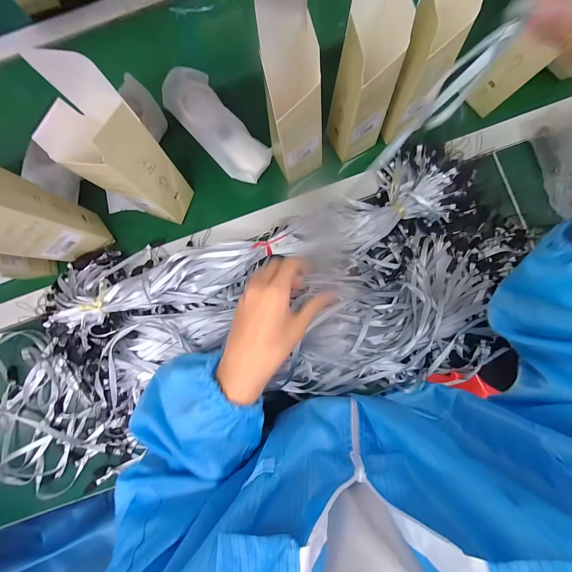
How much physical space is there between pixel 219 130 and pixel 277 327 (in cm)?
32.7

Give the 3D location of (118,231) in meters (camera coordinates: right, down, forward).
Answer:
(-0.290, -0.095, 0.458)

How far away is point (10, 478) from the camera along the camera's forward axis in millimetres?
431

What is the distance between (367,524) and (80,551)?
0.745 m

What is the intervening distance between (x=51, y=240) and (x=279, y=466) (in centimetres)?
40.9

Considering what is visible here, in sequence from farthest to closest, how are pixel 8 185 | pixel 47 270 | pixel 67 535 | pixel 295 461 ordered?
1. pixel 67 535
2. pixel 47 270
3. pixel 8 185
4. pixel 295 461

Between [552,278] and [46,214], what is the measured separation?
55.8 centimetres

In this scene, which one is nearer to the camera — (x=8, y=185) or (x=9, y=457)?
(x=8, y=185)

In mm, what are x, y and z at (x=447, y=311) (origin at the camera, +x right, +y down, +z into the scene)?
(238, 38, 388)

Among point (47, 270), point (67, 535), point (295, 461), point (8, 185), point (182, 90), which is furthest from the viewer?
point (67, 535)

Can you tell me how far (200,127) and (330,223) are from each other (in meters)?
0.243

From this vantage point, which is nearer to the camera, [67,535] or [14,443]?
[14,443]

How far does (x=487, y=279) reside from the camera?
392 millimetres

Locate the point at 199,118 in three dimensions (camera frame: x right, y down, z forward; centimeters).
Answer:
(-13.0, -25.0, 39.5)

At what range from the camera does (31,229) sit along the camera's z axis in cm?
33.3

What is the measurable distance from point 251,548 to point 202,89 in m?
0.521

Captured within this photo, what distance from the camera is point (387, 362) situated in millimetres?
387

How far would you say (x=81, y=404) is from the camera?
42.3cm

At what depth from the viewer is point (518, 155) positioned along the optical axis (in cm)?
41.2

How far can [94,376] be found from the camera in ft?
1.367

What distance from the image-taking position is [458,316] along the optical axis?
0.391m

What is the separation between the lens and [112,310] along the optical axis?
38.0 cm

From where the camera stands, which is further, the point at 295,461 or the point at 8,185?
the point at 8,185
